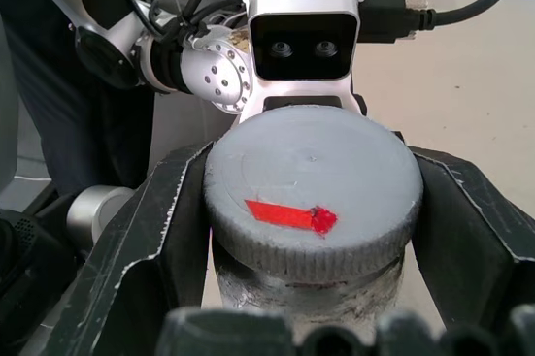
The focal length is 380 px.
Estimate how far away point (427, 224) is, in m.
0.08
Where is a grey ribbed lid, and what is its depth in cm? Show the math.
Position in the image: (303, 157)
Edge pixels: (205, 194), (420, 194)
Apparent size = 420 − 205 = 215 px
True size ≈ 4.5 cm
Depth = focal length × true size ÷ apparent size = 380 × 4.5 ÷ 215 = 8.0 cm
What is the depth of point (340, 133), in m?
0.10
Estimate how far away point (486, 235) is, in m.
0.06
